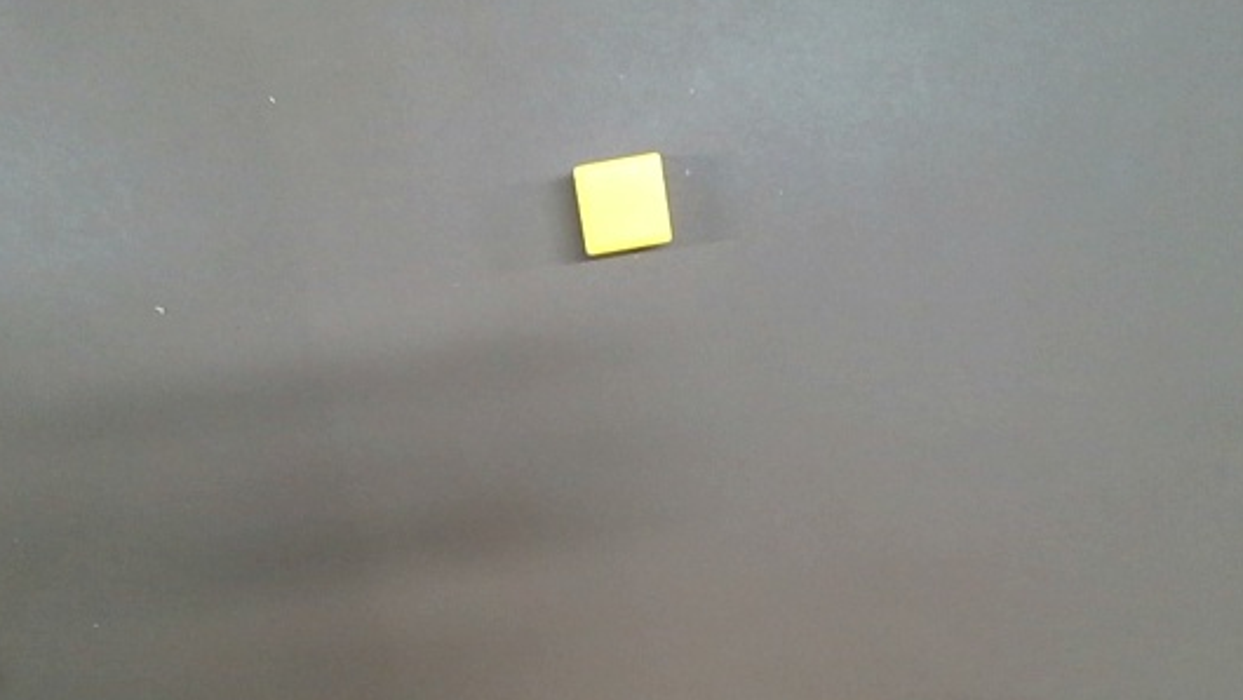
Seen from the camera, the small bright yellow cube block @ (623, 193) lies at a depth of 52.4 centimetres.
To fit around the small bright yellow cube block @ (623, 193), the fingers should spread 5.2 centimetres.
